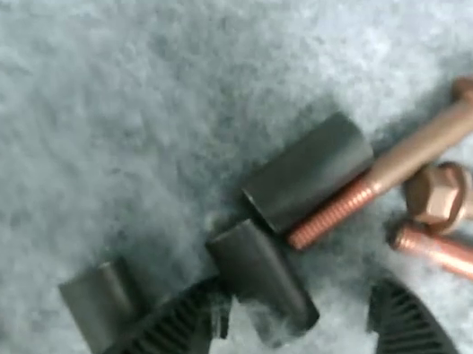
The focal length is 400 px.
Physically, the short black sleeve is about 37 millimeters in length.
The short black sleeve measures 17 millimeters across.
The vector from the short black sleeve near x=263, y=278 to the copper bolt near x=429, y=139 has a length of 64 millimeters.
